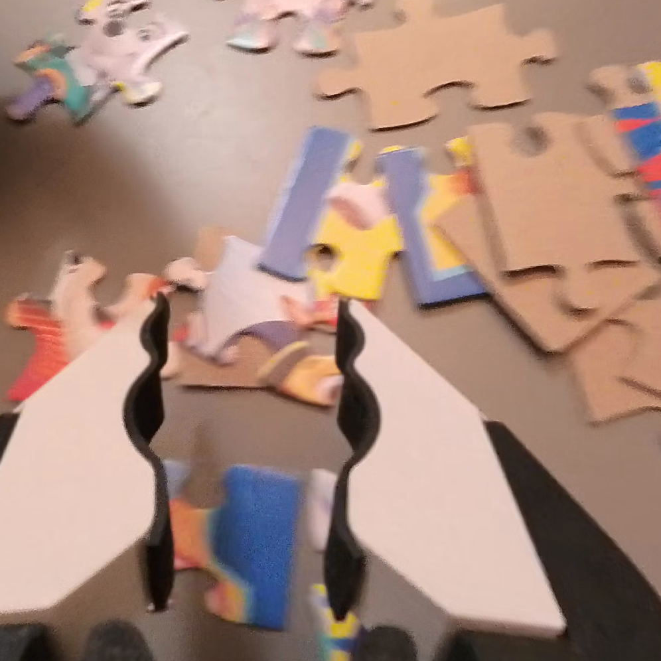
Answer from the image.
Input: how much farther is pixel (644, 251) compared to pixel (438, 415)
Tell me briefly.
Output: Pixel (644, 251) is 10.4cm farther back.
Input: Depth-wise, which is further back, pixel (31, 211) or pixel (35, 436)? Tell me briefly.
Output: pixel (31, 211)
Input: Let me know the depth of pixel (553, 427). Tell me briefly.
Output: Roughly 18.1cm.
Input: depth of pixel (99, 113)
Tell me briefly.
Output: Depth: 20.7cm.
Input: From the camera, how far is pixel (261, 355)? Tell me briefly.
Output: 18.2cm, roughly.
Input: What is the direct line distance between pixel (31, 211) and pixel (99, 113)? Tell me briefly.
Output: Around 4.8cm.
